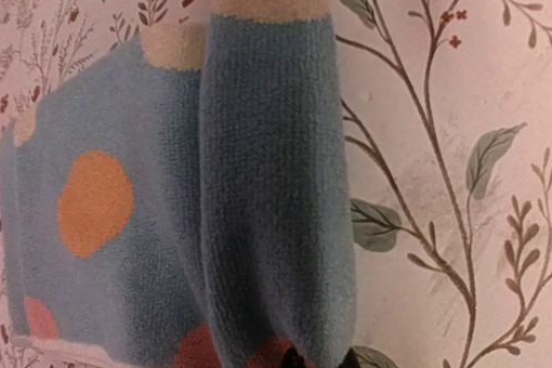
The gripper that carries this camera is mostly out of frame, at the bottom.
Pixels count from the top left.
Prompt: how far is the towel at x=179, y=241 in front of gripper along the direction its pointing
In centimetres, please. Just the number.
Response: 2.5

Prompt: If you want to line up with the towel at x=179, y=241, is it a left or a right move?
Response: left

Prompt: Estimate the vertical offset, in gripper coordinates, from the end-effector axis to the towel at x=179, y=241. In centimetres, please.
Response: up: 2.3

